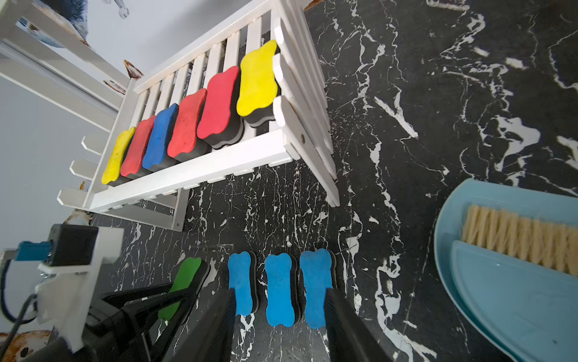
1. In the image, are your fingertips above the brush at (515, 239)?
No.
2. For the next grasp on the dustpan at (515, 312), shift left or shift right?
right
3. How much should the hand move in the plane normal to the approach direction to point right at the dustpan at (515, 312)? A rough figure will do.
Move the gripper 18 cm right and 6 cm down.
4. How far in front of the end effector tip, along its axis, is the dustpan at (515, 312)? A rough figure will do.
3 cm or so.
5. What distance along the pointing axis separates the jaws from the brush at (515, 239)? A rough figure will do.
Still 7 cm.
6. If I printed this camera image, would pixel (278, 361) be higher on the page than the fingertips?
No.
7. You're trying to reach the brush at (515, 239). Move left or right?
Easy: right.
